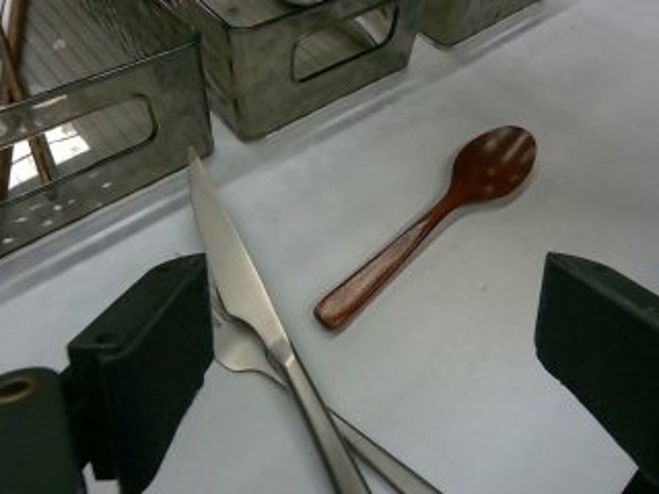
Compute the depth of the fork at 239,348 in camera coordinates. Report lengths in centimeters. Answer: I'd say 20.9 centimeters.
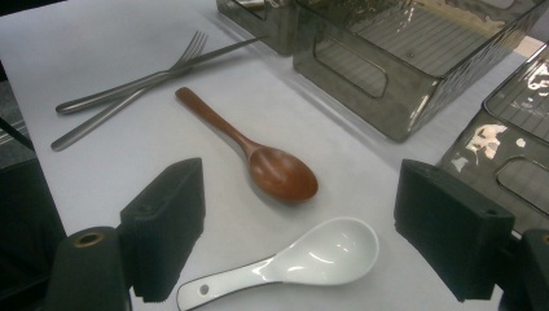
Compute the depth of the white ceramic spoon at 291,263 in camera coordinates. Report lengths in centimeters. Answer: I'd say 18.6 centimeters.
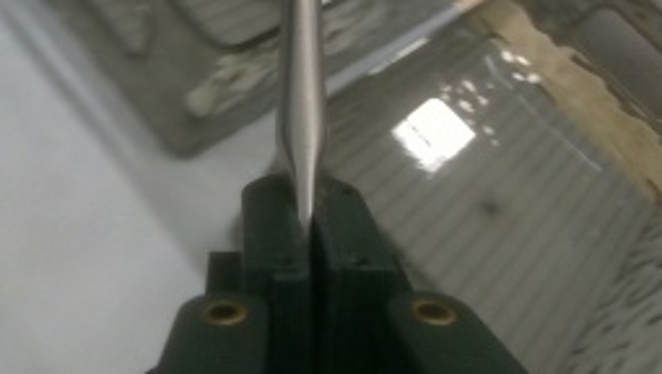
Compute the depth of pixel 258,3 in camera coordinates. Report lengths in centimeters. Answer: I'd say 31.1 centimeters.
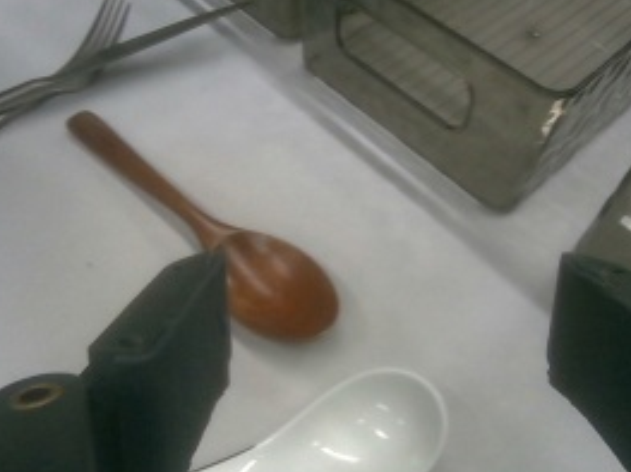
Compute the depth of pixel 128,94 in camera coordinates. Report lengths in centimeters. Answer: I'd say 29.8 centimeters.
